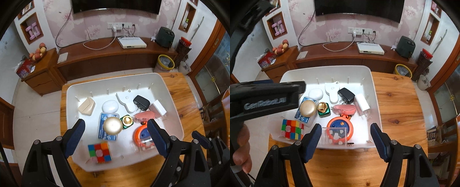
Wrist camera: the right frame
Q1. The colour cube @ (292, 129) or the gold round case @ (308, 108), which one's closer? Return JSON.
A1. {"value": "colour cube"}

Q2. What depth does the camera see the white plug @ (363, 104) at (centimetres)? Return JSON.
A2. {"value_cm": 25.3}

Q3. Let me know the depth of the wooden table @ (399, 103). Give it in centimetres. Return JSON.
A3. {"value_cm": 30.9}

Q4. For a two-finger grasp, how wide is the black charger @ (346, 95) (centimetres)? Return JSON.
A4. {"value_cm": 6.3}

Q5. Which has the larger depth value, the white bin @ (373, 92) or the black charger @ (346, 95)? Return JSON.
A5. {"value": "black charger"}

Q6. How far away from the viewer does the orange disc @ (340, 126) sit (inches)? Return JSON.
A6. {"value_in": 9.2}

